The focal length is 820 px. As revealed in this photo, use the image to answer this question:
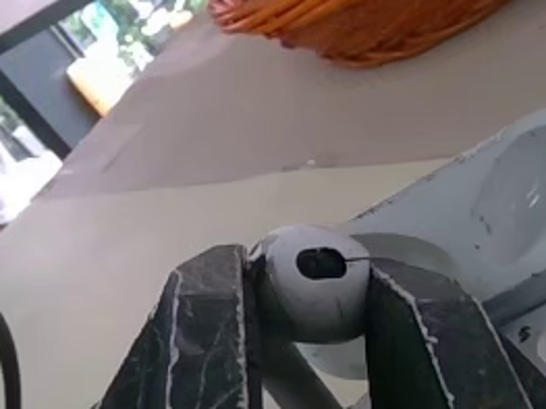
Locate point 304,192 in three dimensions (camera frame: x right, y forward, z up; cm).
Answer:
(1.5, 40.9, 0.6)

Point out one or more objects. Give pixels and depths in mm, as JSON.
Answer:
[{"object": "white earbud", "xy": [310, 279], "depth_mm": 94}]

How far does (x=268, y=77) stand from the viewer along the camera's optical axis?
21.61 inches

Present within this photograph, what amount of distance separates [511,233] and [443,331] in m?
0.04

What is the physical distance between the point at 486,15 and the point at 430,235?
34.5 cm

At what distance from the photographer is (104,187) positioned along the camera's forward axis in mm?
592

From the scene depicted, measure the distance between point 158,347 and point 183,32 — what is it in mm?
725

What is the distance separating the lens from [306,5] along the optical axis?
411 mm

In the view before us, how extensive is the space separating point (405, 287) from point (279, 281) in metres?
0.02

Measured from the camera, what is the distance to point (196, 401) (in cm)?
6.6

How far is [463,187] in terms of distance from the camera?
0.11 meters

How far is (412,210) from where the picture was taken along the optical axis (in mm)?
107

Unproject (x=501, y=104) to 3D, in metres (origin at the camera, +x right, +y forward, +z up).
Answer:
(0.100, 0.359, 0.044)

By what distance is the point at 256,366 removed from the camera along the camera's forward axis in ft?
0.23

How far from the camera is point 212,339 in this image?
2.86 inches

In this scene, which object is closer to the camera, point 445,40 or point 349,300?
point 349,300
